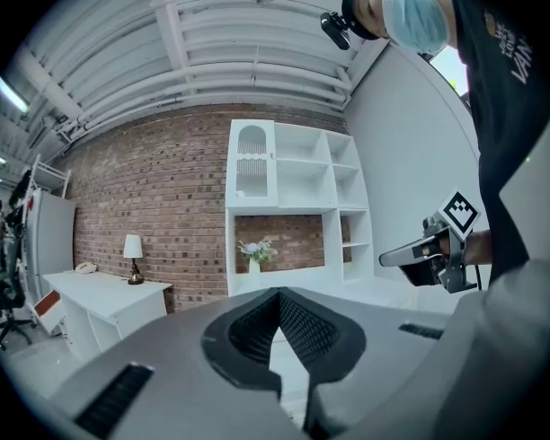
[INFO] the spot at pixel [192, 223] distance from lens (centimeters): 98.5
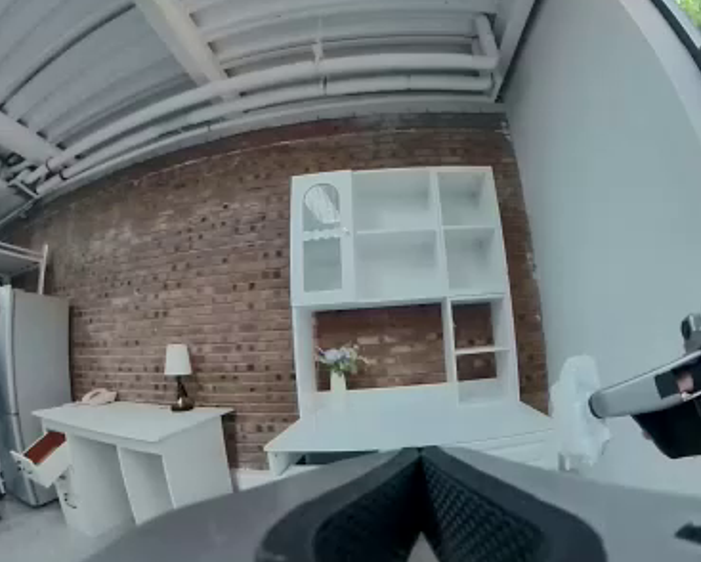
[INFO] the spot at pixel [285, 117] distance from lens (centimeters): 189.6
